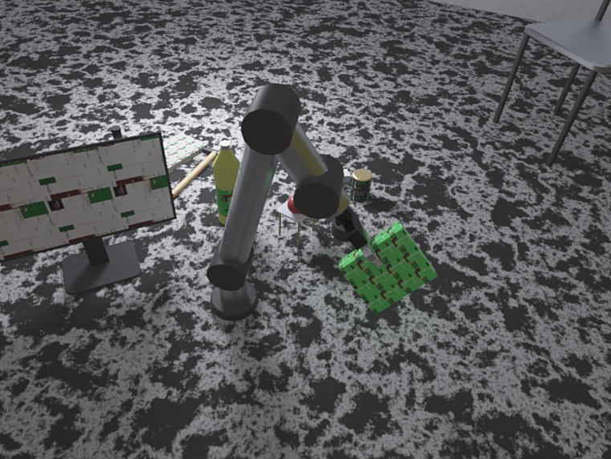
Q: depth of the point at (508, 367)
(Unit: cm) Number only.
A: 129
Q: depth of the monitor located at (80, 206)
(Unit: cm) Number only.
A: 131
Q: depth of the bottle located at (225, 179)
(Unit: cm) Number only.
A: 152
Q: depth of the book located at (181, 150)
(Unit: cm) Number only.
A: 194
